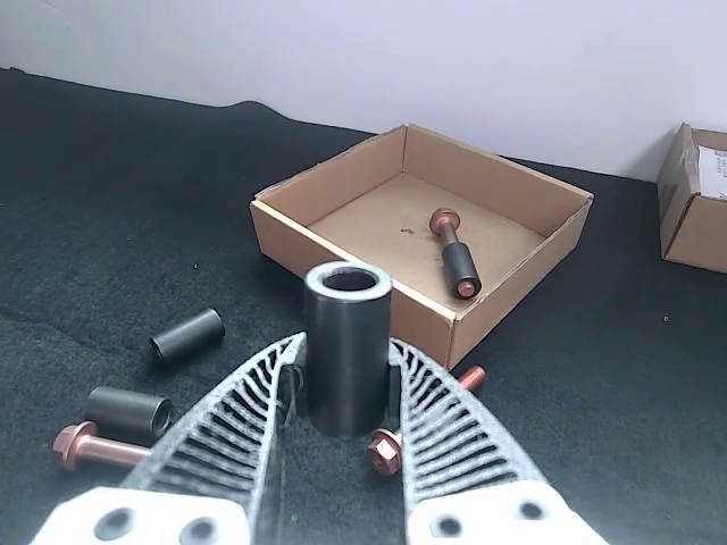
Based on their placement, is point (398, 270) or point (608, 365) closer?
point (608, 365)

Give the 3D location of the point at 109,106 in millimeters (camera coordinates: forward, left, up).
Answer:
(533, 277, 173)

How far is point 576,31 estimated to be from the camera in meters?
0.40

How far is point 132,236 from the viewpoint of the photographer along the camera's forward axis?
1.171 feet

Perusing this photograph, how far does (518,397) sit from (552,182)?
0.15 meters

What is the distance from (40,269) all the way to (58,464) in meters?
0.15

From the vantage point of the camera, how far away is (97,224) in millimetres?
369

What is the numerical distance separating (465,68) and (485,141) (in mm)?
67

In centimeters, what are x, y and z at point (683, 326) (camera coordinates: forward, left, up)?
(29.8, -17.7, -3.1)

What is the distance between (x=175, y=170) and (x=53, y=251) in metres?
0.12

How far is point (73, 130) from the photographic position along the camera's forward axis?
49.0 centimetres

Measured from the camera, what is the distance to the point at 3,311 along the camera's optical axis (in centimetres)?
29.9

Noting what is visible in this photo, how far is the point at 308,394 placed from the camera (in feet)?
0.40

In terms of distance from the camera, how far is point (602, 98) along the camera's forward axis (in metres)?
0.42

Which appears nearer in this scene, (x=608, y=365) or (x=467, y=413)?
(x=467, y=413)

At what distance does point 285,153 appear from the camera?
45.8 centimetres

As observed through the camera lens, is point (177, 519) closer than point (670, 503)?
Yes

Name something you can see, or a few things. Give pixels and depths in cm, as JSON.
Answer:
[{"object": "dark sleeve", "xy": [347, 308], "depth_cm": 11.1}]
